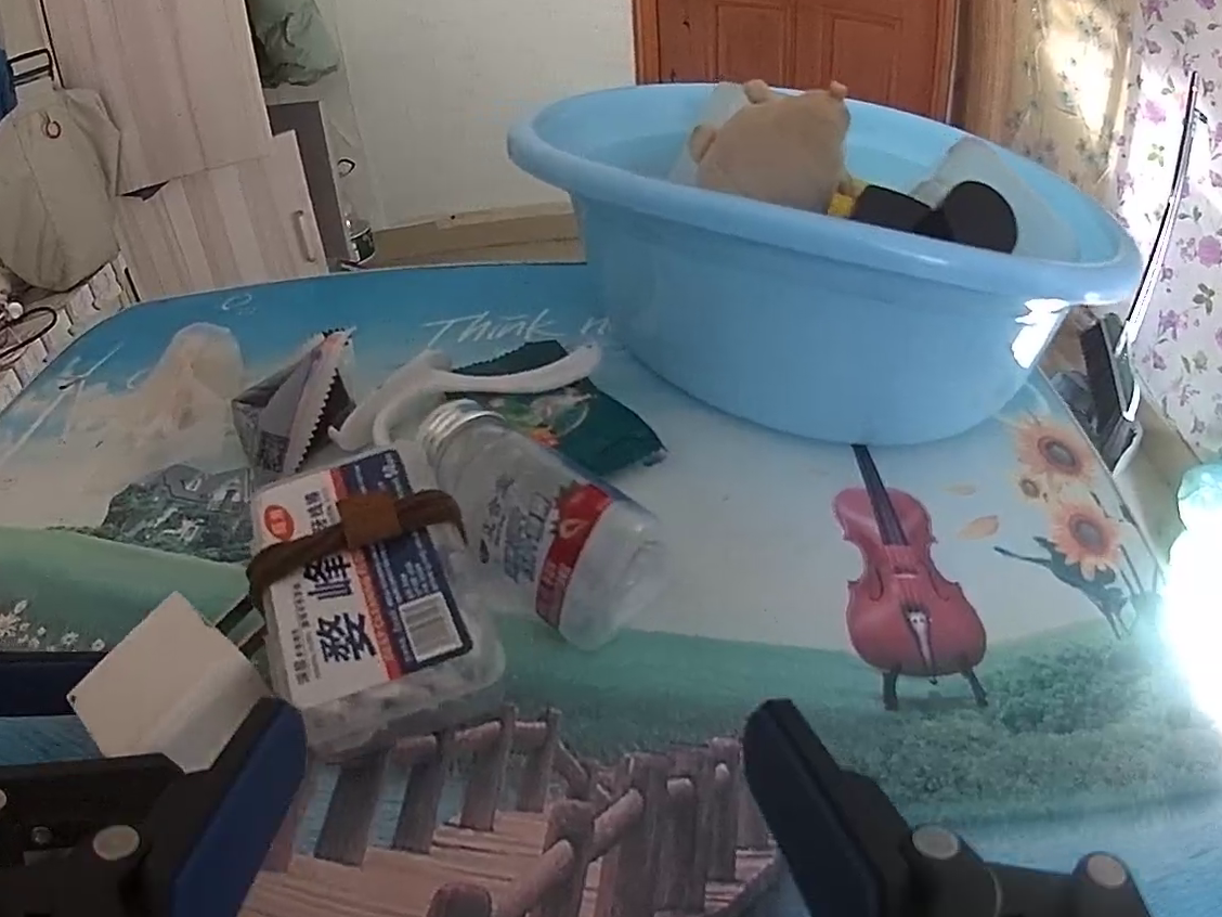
Please state how far the bottle near column 577, row 549 has to travel left/right, up/down and forward/back, in directions relative to the camera, to get to the green packet near column 596, row 431. (in centimeters) A rough figure will do. Right: 1 centimeter, up: 4 centimeters and forward: 7 centimeters.
The gripper's maximum opening is 7 centimeters. Is the bottle too wide to go between the fingers? Return a boolean. False
